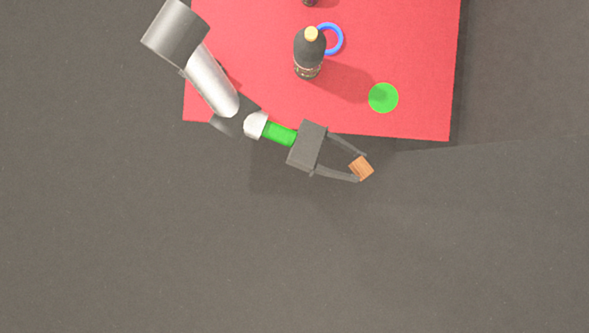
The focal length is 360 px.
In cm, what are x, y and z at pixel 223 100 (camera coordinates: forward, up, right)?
(75.7, 13.8, -14.8)

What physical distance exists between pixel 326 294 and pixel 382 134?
1169 mm

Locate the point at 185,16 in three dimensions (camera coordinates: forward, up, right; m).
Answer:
(0.623, 0.258, -0.187)

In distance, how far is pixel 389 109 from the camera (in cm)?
117.4

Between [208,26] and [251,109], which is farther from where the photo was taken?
[251,109]

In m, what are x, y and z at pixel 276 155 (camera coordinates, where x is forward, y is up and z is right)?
(2.002, 0.059, -0.101)

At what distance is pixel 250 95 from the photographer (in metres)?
1.179

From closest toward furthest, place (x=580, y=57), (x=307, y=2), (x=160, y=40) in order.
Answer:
(x=160, y=40)
(x=580, y=57)
(x=307, y=2)

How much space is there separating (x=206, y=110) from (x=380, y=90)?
56.8 centimetres

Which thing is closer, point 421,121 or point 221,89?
point 221,89

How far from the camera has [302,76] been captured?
3.735ft

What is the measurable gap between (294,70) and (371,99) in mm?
263

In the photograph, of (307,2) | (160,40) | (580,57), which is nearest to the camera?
(160,40)

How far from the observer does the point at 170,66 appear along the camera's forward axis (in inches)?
78.67

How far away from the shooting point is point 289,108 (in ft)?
3.867

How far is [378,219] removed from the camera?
6.578 feet

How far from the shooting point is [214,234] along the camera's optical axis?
2.009m

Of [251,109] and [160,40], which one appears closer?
[160,40]

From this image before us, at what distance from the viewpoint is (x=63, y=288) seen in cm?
201.5

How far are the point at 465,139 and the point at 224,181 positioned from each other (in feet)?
4.150

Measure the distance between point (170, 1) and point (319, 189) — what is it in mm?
1480

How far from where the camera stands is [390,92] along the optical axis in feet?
3.848

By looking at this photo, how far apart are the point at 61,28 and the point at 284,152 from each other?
1402mm
